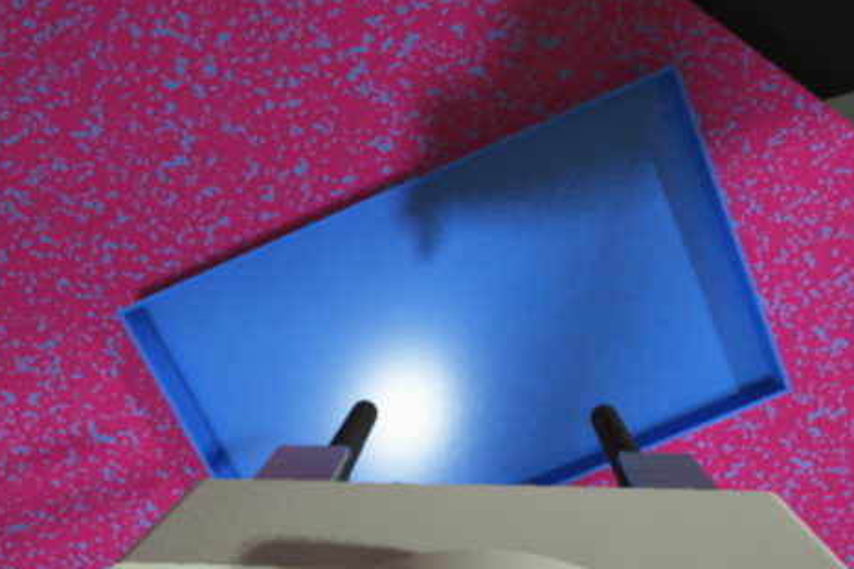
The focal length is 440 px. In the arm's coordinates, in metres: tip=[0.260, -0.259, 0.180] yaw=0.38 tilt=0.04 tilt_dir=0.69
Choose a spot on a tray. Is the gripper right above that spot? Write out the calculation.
Tray: pixel (483, 311)
Going straight down, the gripper lands at: (478, 339)
Error right in the image ≈ 0.003 m
Error up in the image ≈ 0.016 m
Image right, in the arm's axes = (cos(yaw), sin(yaw)) = (cos(0.38), sin(0.38)) = (0.929, 0.371)
Image up, in the arm's axes = (-sin(yaw), cos(yaw)) = (-0.371, 0.929)
Move = error right × image right + error up × image up = 0.003 × (0.929, 0.371) + 0.016 × (-0.371, 0.929) = (-0.003, 0.016) m
New position = tip + move = (0.260, -0.259) + (-0.003, 0.016) = (0.257, -0.243) m
Distance to move = √((-0.003)² + 0.016²) = 0.016 m
Lined up (within 0.02 m)? 0.016 < 0.02, so yes
